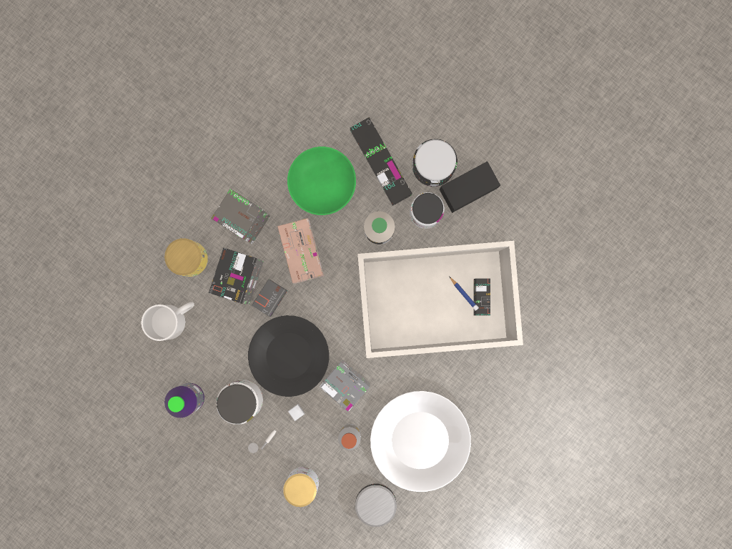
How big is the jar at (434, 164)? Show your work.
Real size ≈ 9.5 cm
Edges: (434, 139), (434, 186)
Size in pixels = 186 - 139 = 47 px
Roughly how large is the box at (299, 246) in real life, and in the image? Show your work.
Real size ≈ 12.0 cm
Edges: (293, 222), (308, 280)
Size in pixels = sqrt((308 - 293)^2 + (280 - 222)^2) = 60 px
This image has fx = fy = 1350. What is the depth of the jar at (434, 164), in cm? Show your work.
Distance = focal length * real size / size in pixels = 1350 * 9.5 / 47 = 272.9 cm
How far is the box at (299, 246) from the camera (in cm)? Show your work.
Distance = focal length * real size / size in pixels = 1350 * 12.0 / 60 = 270.0 cm
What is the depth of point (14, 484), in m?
2.801
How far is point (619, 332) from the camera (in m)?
2.802
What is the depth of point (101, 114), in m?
2.820
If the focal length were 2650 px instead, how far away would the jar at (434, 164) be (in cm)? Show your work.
Distance = focal length * real size / size in pixels = 2650 * 9.5 / 47 = 535.6 cm
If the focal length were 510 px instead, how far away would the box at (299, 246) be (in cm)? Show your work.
Distance = focal length * real size / size in pixels = 510 * 12.0 / 60 = 102.0 cm
